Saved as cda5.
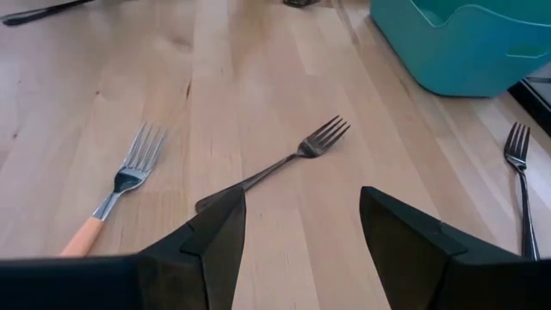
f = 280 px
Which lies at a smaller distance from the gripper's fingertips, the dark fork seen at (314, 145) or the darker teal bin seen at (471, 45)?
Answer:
dark fork
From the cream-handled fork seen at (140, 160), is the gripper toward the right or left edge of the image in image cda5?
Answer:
right
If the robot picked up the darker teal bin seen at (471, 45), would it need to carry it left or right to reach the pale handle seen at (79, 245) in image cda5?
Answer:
left
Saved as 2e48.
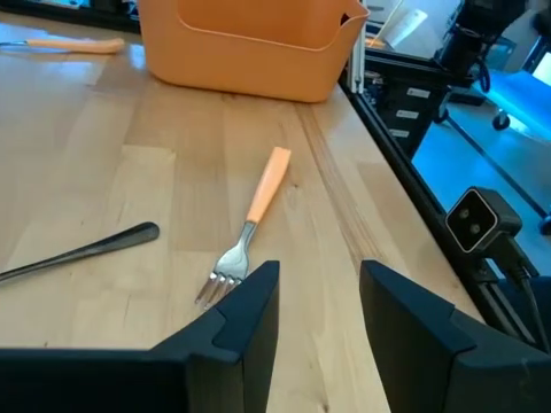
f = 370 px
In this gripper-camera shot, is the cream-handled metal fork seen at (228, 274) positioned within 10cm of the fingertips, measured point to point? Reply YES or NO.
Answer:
NO
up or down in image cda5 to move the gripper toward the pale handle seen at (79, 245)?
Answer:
down
